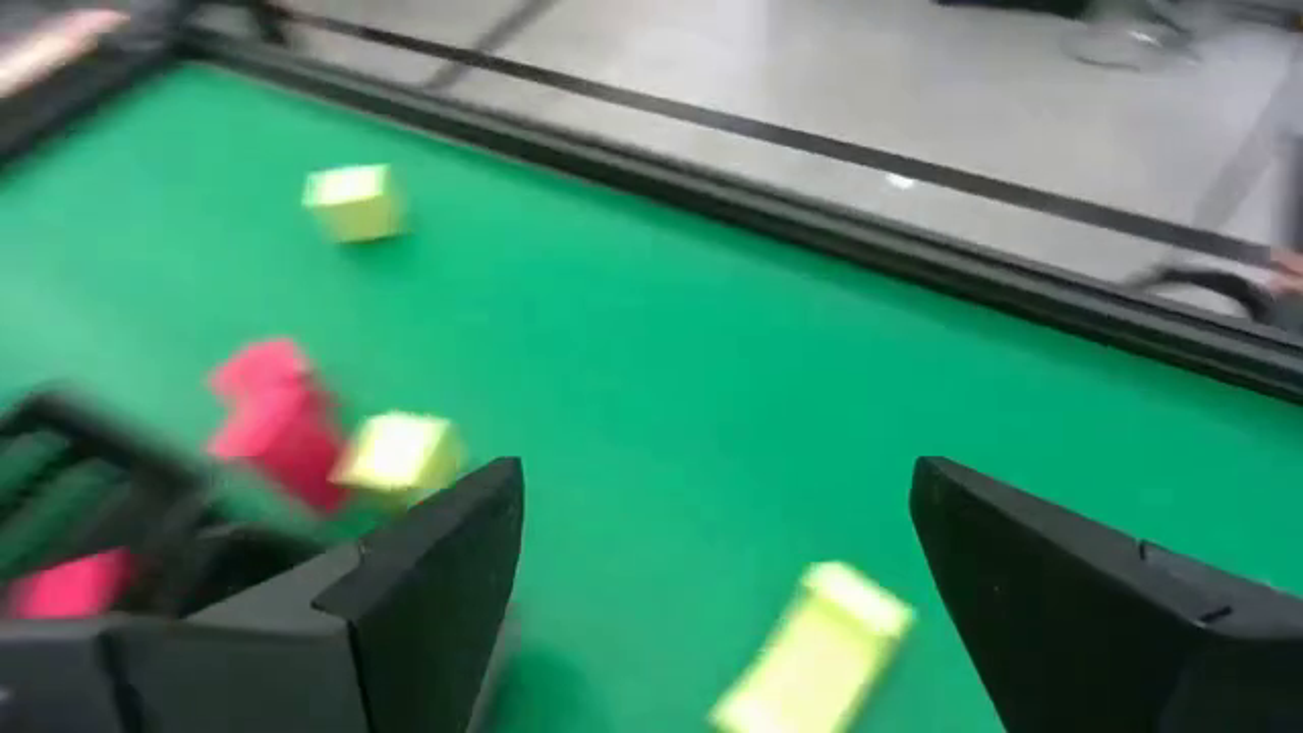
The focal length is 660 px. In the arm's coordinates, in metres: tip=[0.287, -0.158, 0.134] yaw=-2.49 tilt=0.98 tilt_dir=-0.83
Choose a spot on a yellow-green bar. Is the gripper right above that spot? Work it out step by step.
Yellow-green bar: at (811, 652)
Going straight down, the gripper lands at: (745, 663)
Gap right in the picture: about 0.021 m
Gap up in the picture: about 0.000 m
Picture right, in the arm's axes = (cos(yaw), sin(yaw)) = (cos(-2.49), sin(-2.49)) = (-0.795, -0.606)
Picture up, in the arm's axes = (-sin(yaw), cos(yaw)) = (0.606, -0.795)
Move = gap right * picture right + gap up * picture up = 0.021 * (-0.795, -0.606) + 0.000 * (0.606, -0.795) = (-0.017, -0.013) m
New position = tip + move = (0.287, -0.158) + (-0.017, -0.013) = (0.270, -0.171) m
Distance to move = sqrt((-0.017)^2 + (-0.013)^2) = 0.021 m
Lined up (within 0.02 m)? 0.021 >= 0.02, so no
